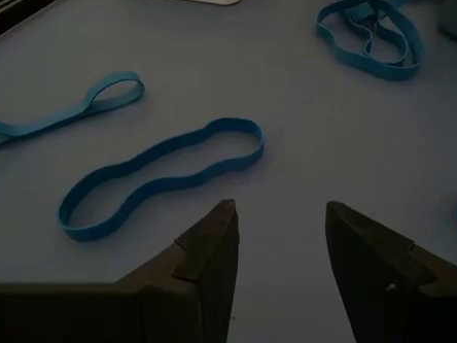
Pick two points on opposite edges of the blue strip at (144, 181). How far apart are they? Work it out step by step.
Actual size ≈ 15.5 cm
Edges: (60, 223), (258, 126)
Size in pixels = √((258 − 60)² + (223 − 126)²) = 220 px
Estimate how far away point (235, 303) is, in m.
0.189
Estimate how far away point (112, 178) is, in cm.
24.4
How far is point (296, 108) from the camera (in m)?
0.300
